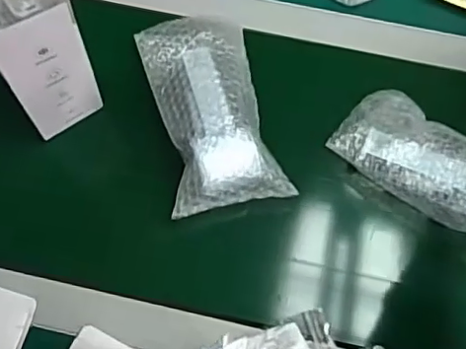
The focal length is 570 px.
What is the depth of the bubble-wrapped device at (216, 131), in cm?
55.7
